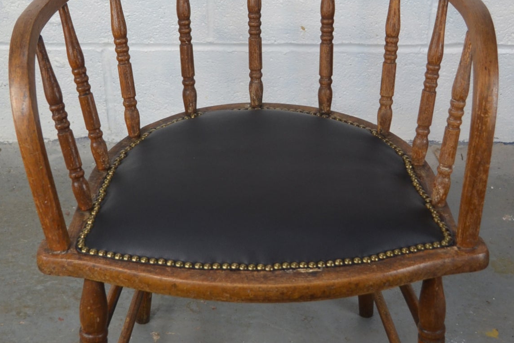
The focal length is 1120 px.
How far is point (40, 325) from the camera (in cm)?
173.5
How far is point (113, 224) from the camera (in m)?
1.29
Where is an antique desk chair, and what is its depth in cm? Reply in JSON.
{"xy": [254, 150], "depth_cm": 141.3}
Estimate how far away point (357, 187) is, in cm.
132.9
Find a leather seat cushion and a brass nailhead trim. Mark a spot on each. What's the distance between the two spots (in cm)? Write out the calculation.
Leather seat cushion: at (261, 195), depth ≈ 131.5 cm
Brass nailhead trim: at (264, 266), depth ≈ 124.1 cm
Difference across the image ≈ 7.6 cm
Depth difference = 131.5 - 124.1 = 7.4 cm
Straight-line distance = sqrt(difference across the image^2 + depth difference^2) = sqrt(7.6^2 + 7.4^2) = 10.6 cm
